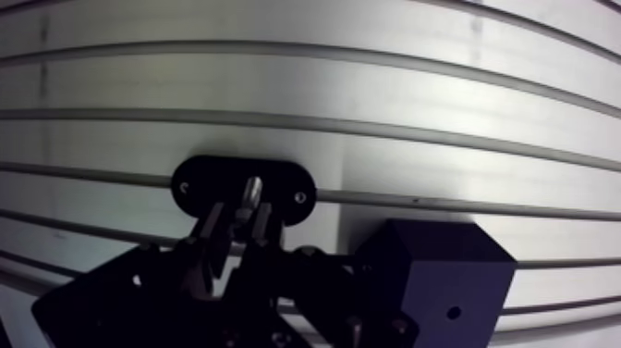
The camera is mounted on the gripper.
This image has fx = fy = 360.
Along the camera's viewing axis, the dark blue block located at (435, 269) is 8 in out.
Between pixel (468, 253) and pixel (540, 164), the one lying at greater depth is pixel (540, 164).
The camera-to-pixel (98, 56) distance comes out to 9 in.
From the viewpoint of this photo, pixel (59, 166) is 10 in away.
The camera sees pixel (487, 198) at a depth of 10 in.
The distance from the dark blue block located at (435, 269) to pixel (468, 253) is 1 in.
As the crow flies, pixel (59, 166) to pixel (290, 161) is 8 in.
